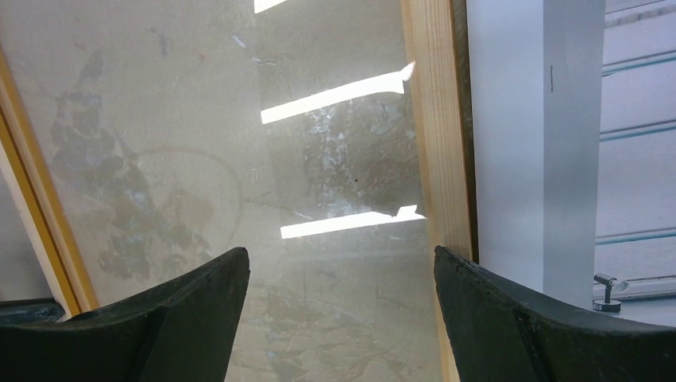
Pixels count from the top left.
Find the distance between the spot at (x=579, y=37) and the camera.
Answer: 5.0 in.
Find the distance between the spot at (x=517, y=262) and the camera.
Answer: 6.2 in.
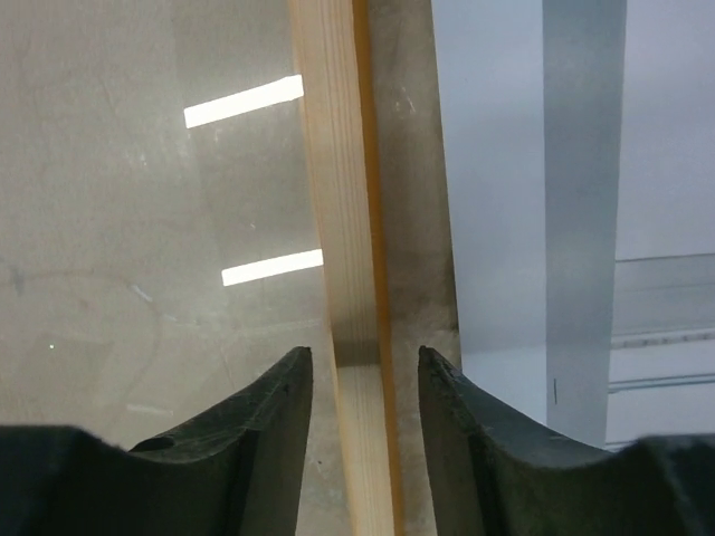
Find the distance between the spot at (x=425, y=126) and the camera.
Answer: 5.4 in.
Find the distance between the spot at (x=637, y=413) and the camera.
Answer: 6.1 in.
